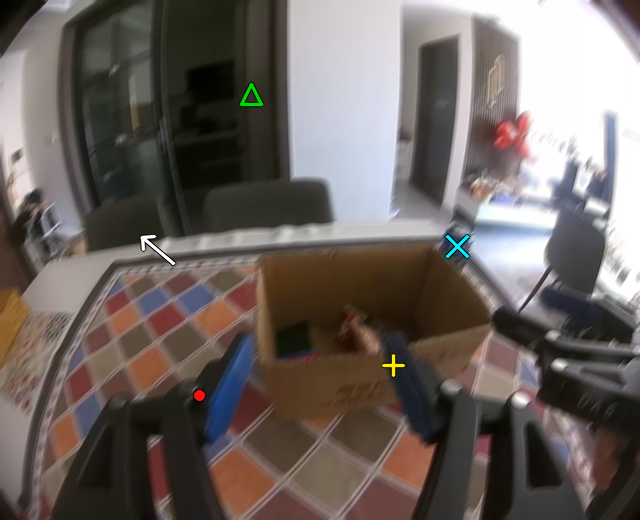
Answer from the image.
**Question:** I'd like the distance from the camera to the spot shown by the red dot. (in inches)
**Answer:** Approximately 2.9 in.

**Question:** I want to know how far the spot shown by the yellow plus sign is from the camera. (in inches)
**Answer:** I'd estimate 3.9 in.

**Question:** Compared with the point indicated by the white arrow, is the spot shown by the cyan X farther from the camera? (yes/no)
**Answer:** no

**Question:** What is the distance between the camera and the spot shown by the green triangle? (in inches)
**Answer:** About 48.7 in.

